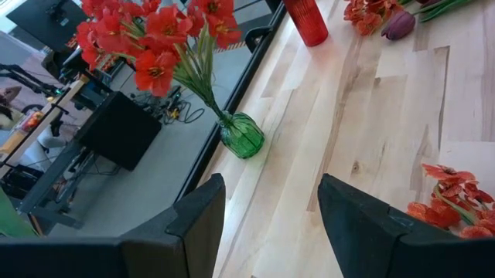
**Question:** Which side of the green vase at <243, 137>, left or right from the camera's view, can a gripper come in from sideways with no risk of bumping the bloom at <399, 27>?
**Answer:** Left

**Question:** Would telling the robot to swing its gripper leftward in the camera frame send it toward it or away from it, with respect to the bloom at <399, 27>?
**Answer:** Away from it

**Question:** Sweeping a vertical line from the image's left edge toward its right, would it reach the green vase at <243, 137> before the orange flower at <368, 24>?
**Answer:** Yes

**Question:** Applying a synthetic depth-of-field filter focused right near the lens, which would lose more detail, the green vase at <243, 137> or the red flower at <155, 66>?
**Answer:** The green vase

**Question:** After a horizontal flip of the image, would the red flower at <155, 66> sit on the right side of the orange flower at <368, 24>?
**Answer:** Yes

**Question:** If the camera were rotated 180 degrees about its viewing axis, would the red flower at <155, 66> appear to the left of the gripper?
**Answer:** No

